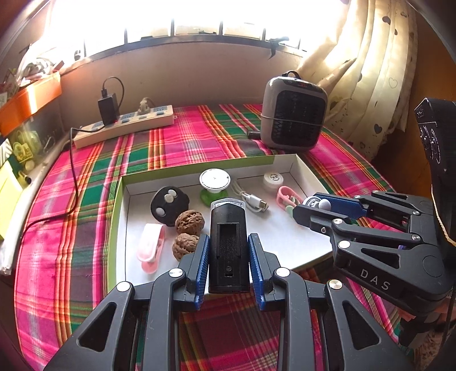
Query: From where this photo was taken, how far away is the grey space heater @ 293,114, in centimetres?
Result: About 25.6 centimetres
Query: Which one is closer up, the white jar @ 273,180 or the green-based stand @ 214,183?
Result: The green-based stand
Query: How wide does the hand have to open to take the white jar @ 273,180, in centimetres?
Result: About 2.6 centimetres
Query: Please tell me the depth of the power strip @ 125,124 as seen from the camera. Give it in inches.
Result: About 12.3 inches
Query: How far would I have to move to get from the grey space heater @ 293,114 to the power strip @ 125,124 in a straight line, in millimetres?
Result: About 337 millimetres
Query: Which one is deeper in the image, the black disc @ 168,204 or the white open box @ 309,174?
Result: The white open box
